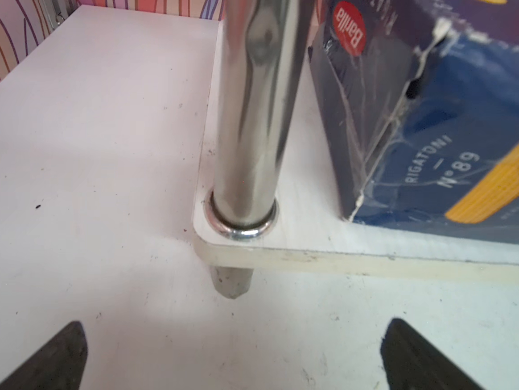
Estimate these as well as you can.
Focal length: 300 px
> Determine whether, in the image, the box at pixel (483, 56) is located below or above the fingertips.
In the image, the box at pixel (483, 56) is above the fingertips.
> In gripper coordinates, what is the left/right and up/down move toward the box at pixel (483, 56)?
Move 6.3 centimetres right and 7.8 centimetres up.
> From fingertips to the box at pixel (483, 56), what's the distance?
Close to 10.2 centimetres.
